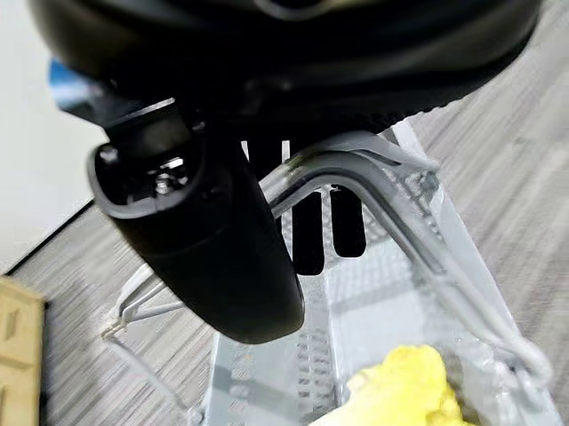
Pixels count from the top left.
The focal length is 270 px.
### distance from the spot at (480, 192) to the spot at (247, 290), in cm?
About 86.5cm, straight-line.

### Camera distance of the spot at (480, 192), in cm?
Depth: 73.1cm.

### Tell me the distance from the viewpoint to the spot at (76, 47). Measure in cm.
Roughly 4.7cm from the viewpoint.

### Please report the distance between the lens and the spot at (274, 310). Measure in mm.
The camera is 75mm from the spot at (274, 310).

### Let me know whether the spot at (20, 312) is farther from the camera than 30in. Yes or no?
yes

